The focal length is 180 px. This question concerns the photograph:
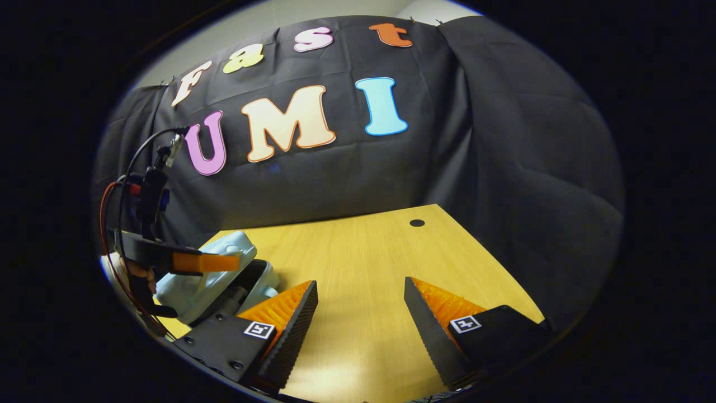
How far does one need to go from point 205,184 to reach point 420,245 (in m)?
0.954

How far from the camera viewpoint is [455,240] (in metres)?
0.500

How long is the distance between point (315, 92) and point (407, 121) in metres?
0.392

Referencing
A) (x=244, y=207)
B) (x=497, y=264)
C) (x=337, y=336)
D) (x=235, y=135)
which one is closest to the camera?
(x=337, y=336)

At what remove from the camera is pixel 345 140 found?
63.6cm

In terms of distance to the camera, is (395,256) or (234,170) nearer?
(395,256)

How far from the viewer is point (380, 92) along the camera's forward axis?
57.4cm

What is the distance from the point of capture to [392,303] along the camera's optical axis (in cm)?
33.1

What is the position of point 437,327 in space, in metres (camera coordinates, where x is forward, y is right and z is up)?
(0.069, 0.044, -0.075)

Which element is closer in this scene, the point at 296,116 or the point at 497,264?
the point at 497,264

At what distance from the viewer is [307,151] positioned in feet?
2.098

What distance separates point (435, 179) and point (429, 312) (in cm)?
76.2

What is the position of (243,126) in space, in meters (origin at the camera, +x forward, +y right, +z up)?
(0.546, -0.462, 0.365)

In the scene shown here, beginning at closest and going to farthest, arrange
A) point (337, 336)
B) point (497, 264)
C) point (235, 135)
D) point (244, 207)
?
point (337, 336) < point (497, 264) < point (235, 135) < point (244, 207)

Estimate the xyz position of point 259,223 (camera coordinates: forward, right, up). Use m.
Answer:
(0.747, -0.460, -0.093)

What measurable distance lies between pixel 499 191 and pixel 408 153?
0.479 meters

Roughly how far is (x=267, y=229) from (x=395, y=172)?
0.632m

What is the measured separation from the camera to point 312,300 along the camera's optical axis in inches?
4.96

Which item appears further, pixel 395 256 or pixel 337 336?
pixel 395 256

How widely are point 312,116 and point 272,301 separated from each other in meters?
0.686

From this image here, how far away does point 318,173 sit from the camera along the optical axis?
26.65 inches

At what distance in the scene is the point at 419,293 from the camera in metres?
0.112

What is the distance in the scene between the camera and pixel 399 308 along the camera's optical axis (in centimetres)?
31.5
